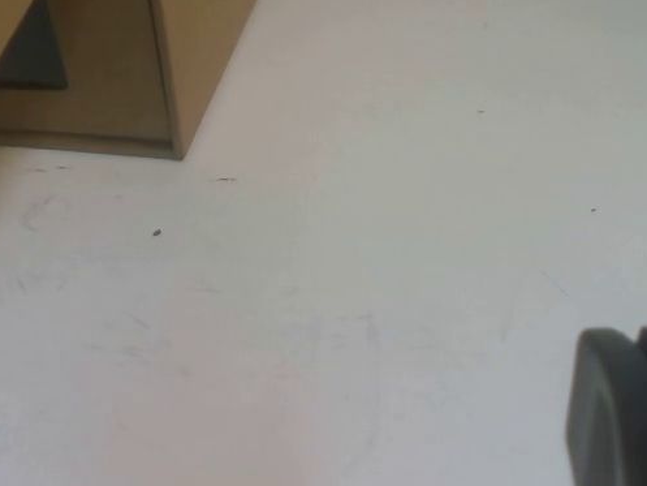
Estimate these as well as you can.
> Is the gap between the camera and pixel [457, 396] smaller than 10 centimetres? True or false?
false
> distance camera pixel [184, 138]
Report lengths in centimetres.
37.9 centimetres
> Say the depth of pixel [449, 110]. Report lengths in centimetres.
41.6 centimetres
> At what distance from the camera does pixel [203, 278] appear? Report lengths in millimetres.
324 millimetres
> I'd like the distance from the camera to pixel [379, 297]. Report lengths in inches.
12.4 inches
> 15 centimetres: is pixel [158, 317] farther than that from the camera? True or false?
true
